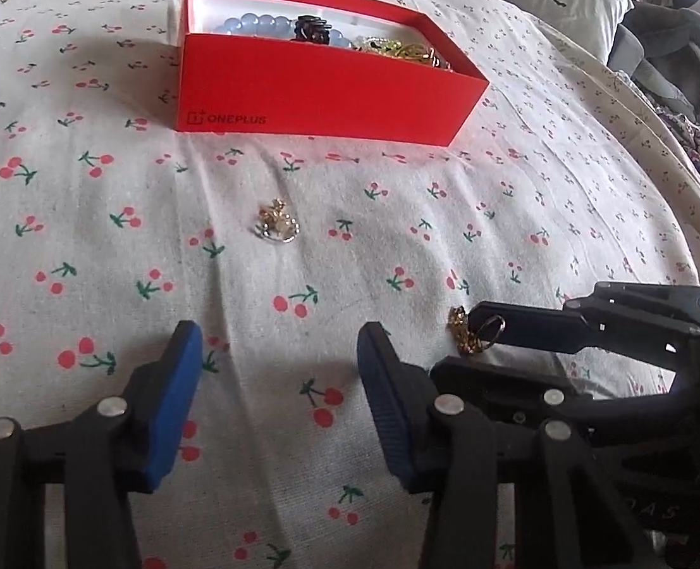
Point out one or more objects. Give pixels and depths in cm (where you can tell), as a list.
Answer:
- red open box [326,96]: 18.2 cm
- blue bead bracelet [256,24]
- small silver-and-gold trinket [275,219]: 15.7 cm

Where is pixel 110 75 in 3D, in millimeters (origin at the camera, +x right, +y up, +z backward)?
(-129, 115, -163)

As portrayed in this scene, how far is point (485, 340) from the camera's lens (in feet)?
0.517

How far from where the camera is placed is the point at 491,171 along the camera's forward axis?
23.5 cm

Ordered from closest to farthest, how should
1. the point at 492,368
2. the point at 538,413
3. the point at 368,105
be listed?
the point at 538,413, the point at 492,368, the point at 368,105

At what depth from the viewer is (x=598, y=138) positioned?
1.281ft

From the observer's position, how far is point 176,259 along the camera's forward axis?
0.126 meters

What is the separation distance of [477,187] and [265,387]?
172 millimetres

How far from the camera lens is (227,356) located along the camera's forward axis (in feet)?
0.384

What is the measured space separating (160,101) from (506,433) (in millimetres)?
209

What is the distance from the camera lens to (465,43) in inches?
16.29

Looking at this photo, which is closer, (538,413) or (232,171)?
(538,413)

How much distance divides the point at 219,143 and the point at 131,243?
0.238ft

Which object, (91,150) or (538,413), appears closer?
(538,413)

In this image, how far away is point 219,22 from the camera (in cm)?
17.1

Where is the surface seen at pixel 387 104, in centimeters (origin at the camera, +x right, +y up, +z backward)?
(2.3, 9.7, -19.9)

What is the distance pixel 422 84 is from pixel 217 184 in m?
0.125

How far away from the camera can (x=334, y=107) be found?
0.190 m
